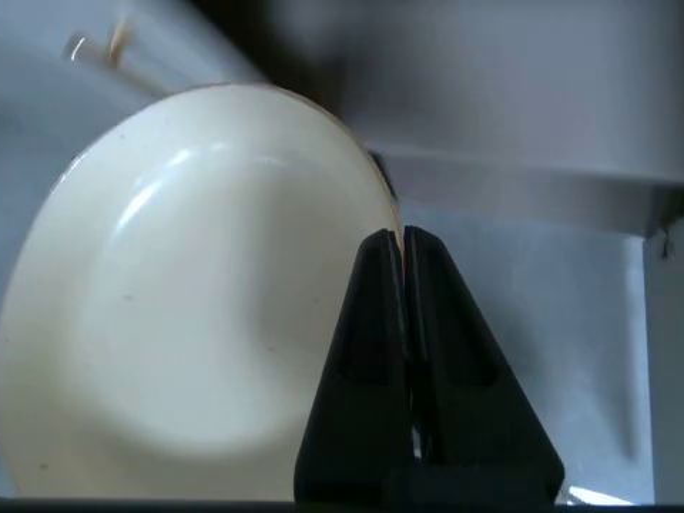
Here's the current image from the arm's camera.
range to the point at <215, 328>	15.8 centimetres
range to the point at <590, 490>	74.6 centimetres
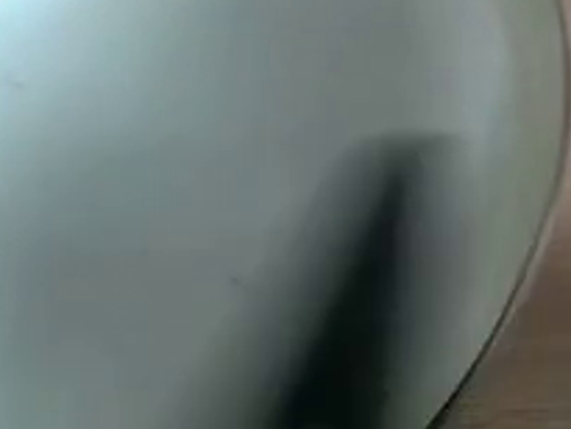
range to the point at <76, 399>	15.5 centimetres
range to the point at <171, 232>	15.8 centimetres
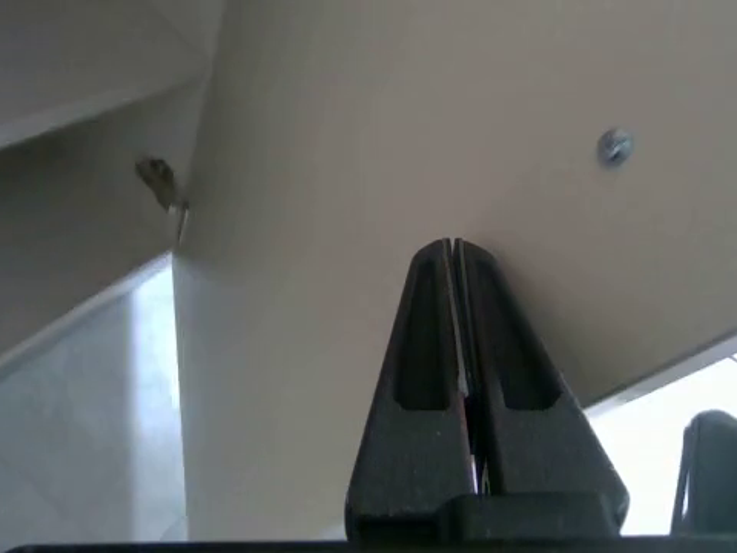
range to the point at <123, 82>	40.6 centimetres
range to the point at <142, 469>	62.4 centimetres
